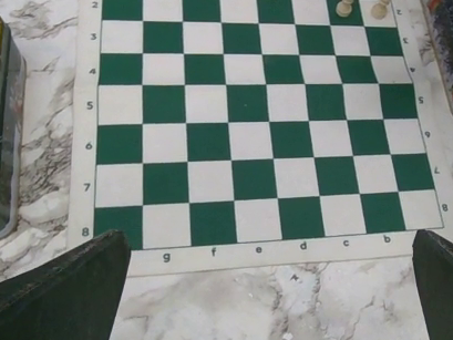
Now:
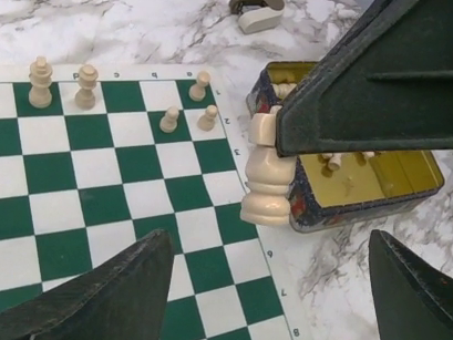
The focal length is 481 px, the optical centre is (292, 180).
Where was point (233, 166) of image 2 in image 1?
[400, 53]
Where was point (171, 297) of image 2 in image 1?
[331, 153]
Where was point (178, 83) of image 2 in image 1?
out of view
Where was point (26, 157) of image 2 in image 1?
[223, 25]
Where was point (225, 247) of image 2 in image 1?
[385, 121]
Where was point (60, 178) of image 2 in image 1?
[249, 44]
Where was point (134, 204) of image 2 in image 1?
[307, 72]
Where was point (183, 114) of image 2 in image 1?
[358, 2]
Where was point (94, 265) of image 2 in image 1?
[270, 116]
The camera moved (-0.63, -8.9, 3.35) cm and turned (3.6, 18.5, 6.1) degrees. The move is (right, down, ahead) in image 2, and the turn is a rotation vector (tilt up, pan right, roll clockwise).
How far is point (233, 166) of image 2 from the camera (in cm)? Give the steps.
Match in image 1: (400, 53)
Lens distortion: small
Without the rotation = (400, 53) rotated by (-3.6, -18.5, -6.1) degrees = (230, 84)
Disparity in y = 84 - 166 = -82 px
Pixels from centre = 84 - 180 = -96 px
Depth = (focal length × move down - pixels from centre × move ahead) / disparity = (481 × (-8.9) - (-96) × 3.35) / (-82) = (-4280.9 - (-321.6)) / (-82) = -3959.3 / (-82) = 48.3 cm
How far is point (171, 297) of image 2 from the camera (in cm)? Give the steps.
Match in image 1: (331, 153)
Lens distortion: small
Without the rotation = (331, 153) rotated by (-3.6, -18.5, -6.1) degrees = (172, 188)
Disparity in y = 188 - 297 = -109 px
Pixels from centre = 188 - 180 = 8 px
Depth = (focal length × move down - pixels from centre × move ahead) / disparity = (481 × (-8.9) - 8 × 3.35) / (-109) = (-4280.9 - 26.8) / (-109) = -4307.7 / (-109) = 39.5 cm
